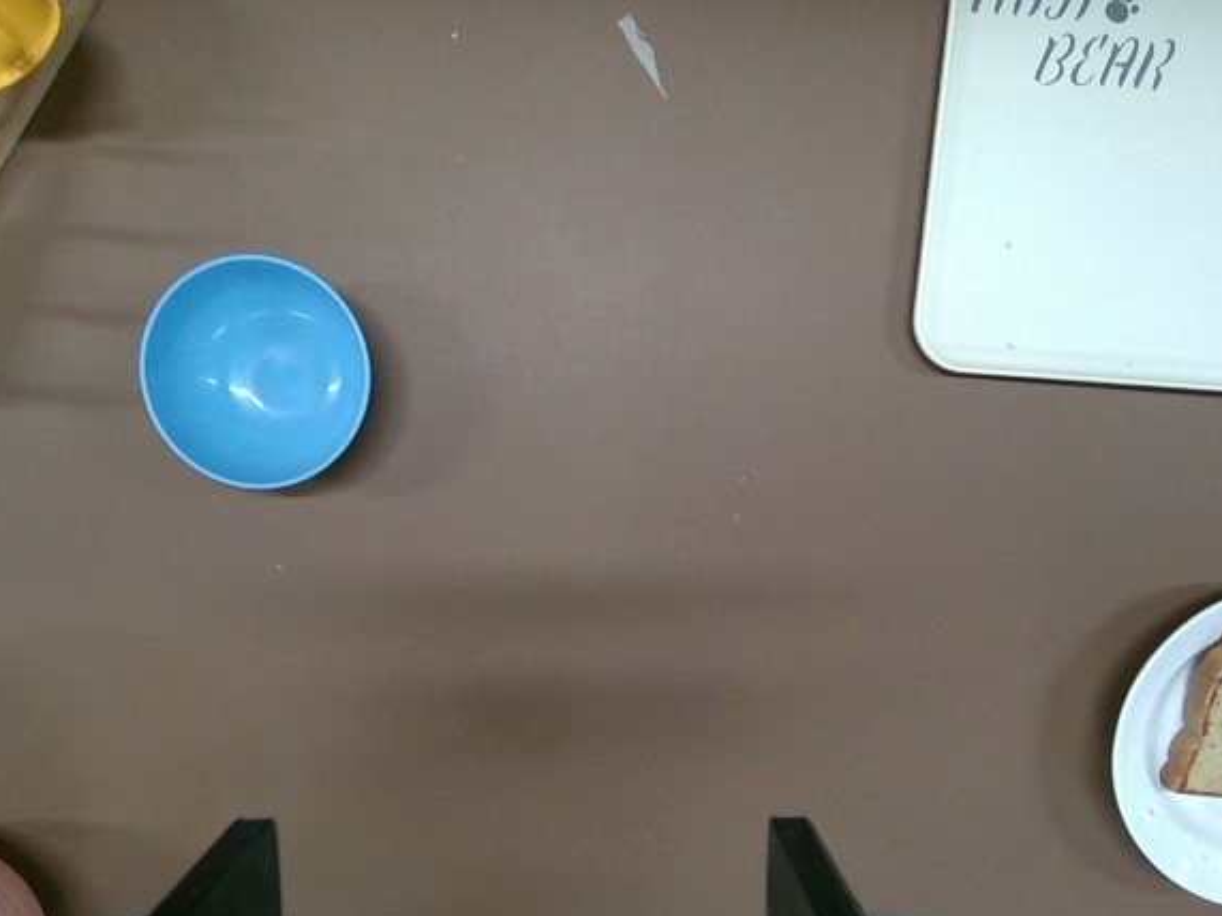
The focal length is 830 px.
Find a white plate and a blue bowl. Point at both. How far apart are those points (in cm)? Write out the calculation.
White plate: pixel (1197, 840), depth ≈ 54.9 cm
Blue bowl: pixel (255, 369), depth ≈ 52.6 cm
Offset across the image ≈ 69.1 cm
Depth offset = 54.9 - 52.6 = 2.3 cm
Total distance = √(offset across the image² + depth offset²) = √(69.1² + 2.3²) = 69.1 cm
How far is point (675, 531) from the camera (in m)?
0.545
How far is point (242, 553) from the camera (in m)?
0.550
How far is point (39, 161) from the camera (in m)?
0.520
